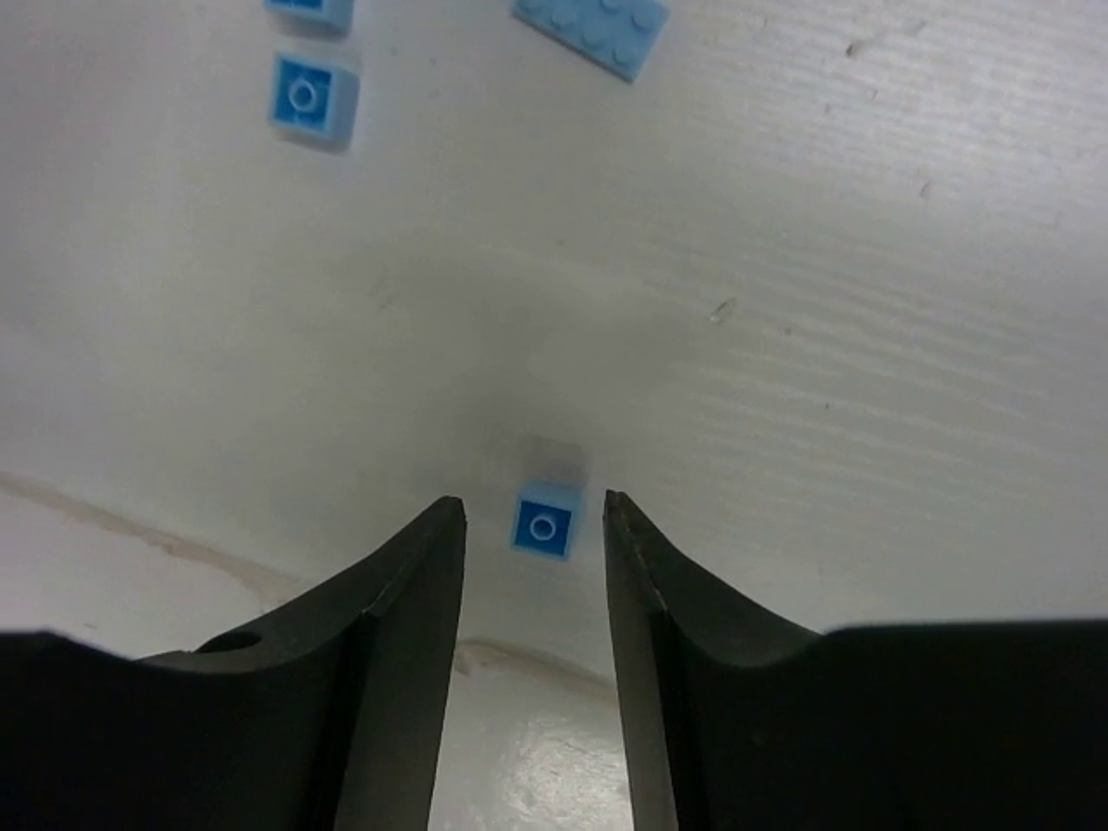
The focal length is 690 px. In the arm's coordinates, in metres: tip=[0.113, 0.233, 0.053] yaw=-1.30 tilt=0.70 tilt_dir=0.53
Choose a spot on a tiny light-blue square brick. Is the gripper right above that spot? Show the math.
Tiny light-blue square brick: at (547, 506)
Going straight down, the gripper lands at: (562, 470)
Error right in the picture ≈ -0.002 m
Error up in the picture ≈ -0.007 m
Picture right, in the arm's axes = (cos(yaw), sin(yaw)) = (cos(-1.30), sin(-1.30)) = (0.267, -0.964)
Picture up, in the arm's axes = (-sin(yaw), cos(yaw)) = (0.964, 0.267)
Move = error right × picture right + error up × picture up = -0.002 × (0.267, -0.964) + (-0.007) × (0.964, 0.267) = (-0.007, 0.000) m
New position = tip + move = (0.113, 0.233) + (-0.007, 0.000) = (0.106, 0.233) m
Length of the move = √((-0.007)² + 0.000²) = 0.007 m
Lined up (within 0.02 m)? 0.007 < 0.02, so yes
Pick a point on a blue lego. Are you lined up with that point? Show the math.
Blue lego: at (314, 104)
Going straight down, the gripper lands at: (562, 470)
Error right in the picture ≈ -0.054 m
Error up in the picture ≈ 0.090 m
Picture right, in the arm's axes = (cos(yaw), sin(yaw)) = (cos(-1.30), sin(-1.30)) = (0.267, -0.964)
Picture up, in the arm's axes = (-sin(yaw), cos(yaw)) = (0.964, 0.267)
Move = error right × picture right + error up × picture up = -0.054 × (0.267, -0.964) + 0.090 × (0.964, 0.267) = (0.072, 0.076) m
New position = tip + move = (0.113, 0.233) + (0.072, 0.076) = (0.185, 0.309) m
Length of the move = √(0.072² + 0.076²) = 0.105 m
Lined up (within 0.02 m)? 0.105 ≥ 0.02, so no
